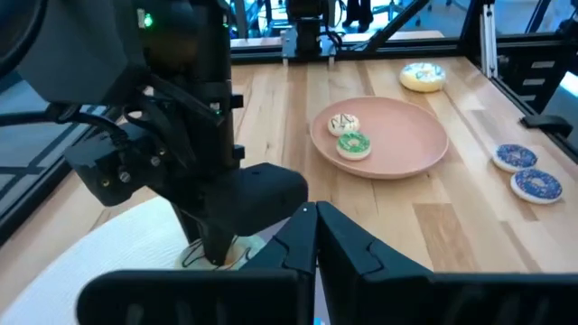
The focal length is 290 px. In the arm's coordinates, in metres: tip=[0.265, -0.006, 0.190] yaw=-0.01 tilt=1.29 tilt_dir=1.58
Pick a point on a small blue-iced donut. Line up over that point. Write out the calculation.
Small blue-iced donut: at (536, 186)
Going straight down, the gripper lands: below the image
Gap right in the image ≈ 0.273 m
Gap up in the image ≈ 0.187 m
Image right, in the arm's axes = (cos(yaw), sin(yaw)) = (cos(-0.01), sin(-0.01)) = (1.000, -0.010)
Image up, in the arm's axes = (-sin(yaw), cos(yaw)) = (0.010, 1.000)
Move = gap right · image right + gap up · image up = 0.273 · (1.000, -0.010) + 0.187 · (0.010, 1.000) = (0.275, 0.184) m
New position = tip + move = (0.265, -0.006) + (0.275, 0.184) = (0.540, 0.178) m
Length of the move = √(0.275² + 0.184²) = 0.331 m
Already lined up (within 0.02 m)? 0.331 ≥ 0.02, so no
